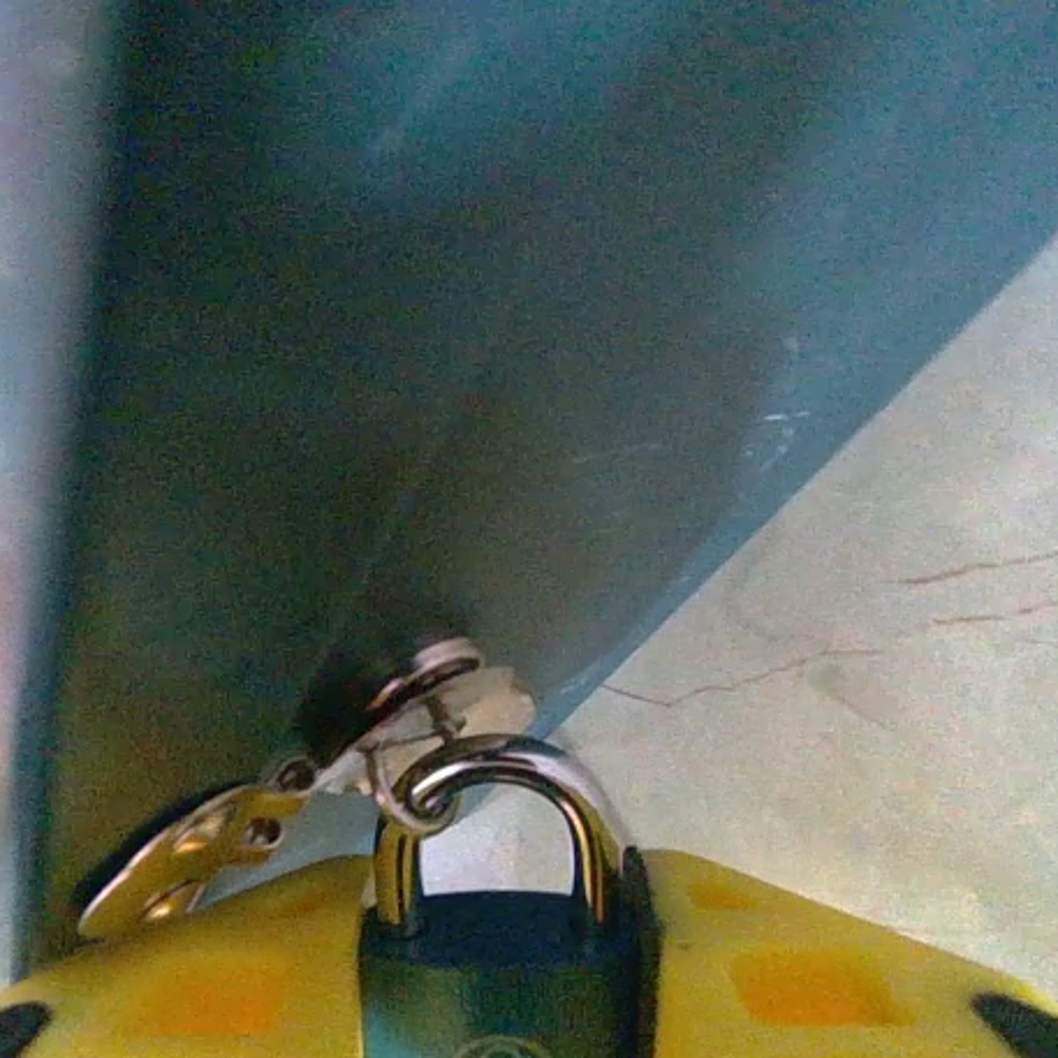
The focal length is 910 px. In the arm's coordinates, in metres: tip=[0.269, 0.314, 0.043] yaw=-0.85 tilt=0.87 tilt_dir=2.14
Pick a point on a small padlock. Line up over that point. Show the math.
Small padlock: at (494, 936)
Spot straight below the gripper: (701, 782)
Gap right in the image ≈ 0.007 m (as if seen from straight overhead; perspective puts the point's pixel left of the landing spot)
Gap up in the image ≈ 0.005 m (as if seen from straight overhead; perspective puts the point's pixel below the landing spot)
Image right, in the arm's axes = (cos(yaw), sin(yaw)) = (cos(-0.85), sin(-0.85)) = (0.660, -0.751)
Image up, in the arm's axes = (-sin(yaw), cos(yaw)) = (0.751, 0.660)
Move = gap right × image right + gap up × image up = 0.007 × (0.660, -0.751) + 0.005 × (0.751, 0.660) = (0.008, -0.002) m
Goal = tip + move = (0.269, 0.314) + (0.008, -0.002) = (0.277, 0.312) m
Distance to move = √(0.008² + (-0.002)²) = 0.008 m
Lined up to begin with (within 0.02 m)? 0.008 < 0.02, so yes
